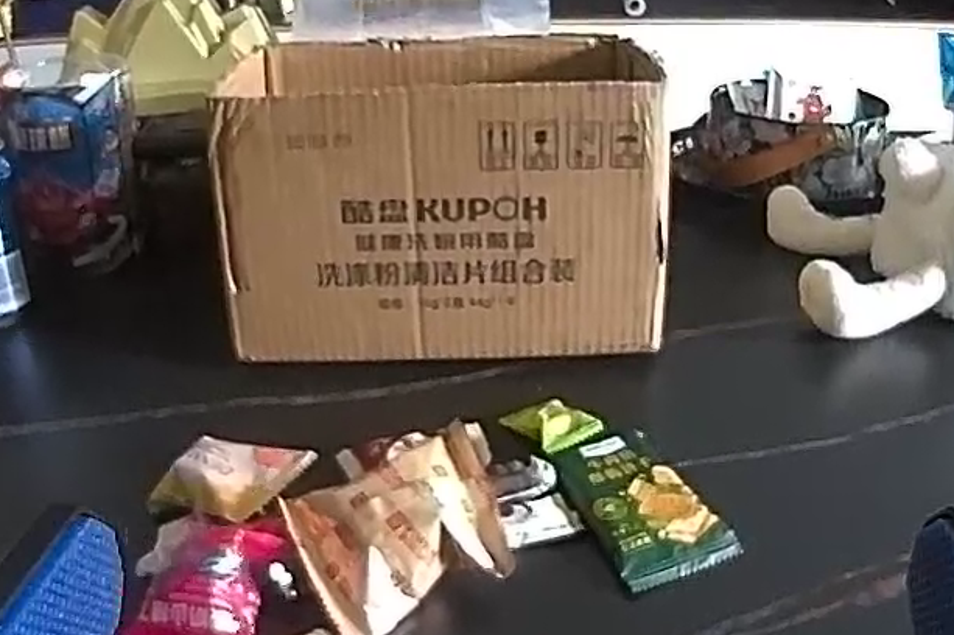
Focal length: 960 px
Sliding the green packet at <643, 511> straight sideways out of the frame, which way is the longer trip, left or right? left
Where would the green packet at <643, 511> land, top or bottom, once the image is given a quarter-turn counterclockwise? top
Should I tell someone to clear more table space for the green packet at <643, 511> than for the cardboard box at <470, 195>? no
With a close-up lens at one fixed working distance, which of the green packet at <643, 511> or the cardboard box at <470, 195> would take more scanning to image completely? the cardboard box
